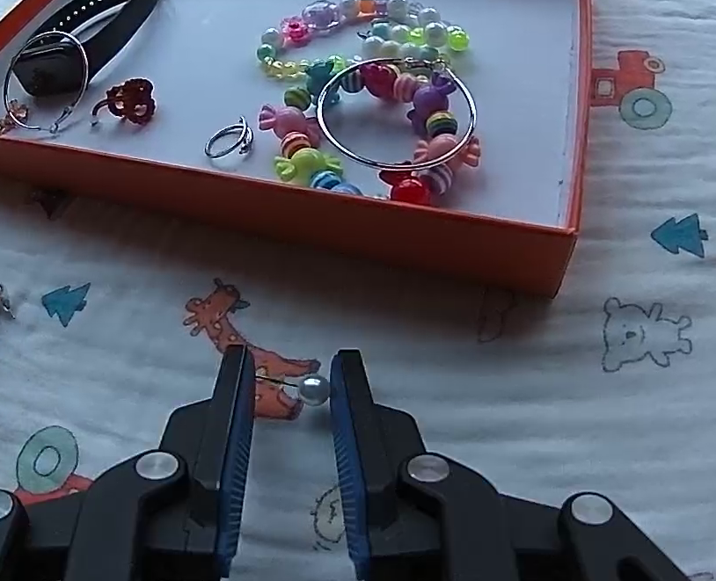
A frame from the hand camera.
Is the separation between point (321,348) and the camera under 5.7 cm? Answer: No
Which object lies further away from the lens, point (352,37) or point (531,408)? Answer: point (352,37)
I want to know how far point (294,237) is from the camera. Use cm. Answer: 15.4
Please give distance of point (294,237) from point (288,144). Use cm. Answer: 3.4
